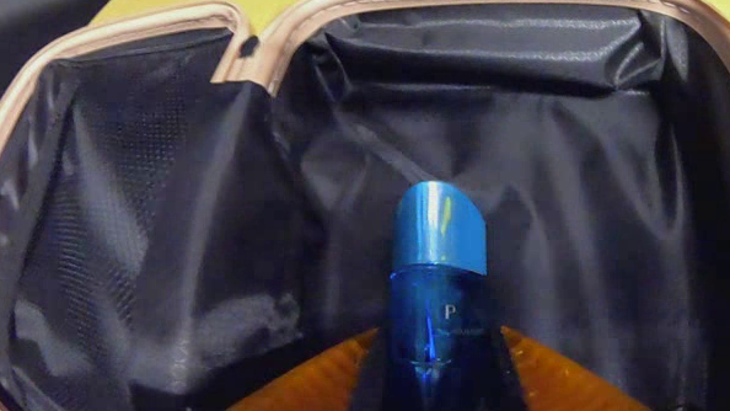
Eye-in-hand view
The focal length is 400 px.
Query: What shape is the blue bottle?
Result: The blue bottle is roughly cylindrical.
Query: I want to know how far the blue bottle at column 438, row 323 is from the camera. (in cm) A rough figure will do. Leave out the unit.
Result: 13
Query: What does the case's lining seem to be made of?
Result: It seems to be made of thin, shiny synthetic fabric.
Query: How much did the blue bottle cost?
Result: I can't tell the bottle's price from the photo.
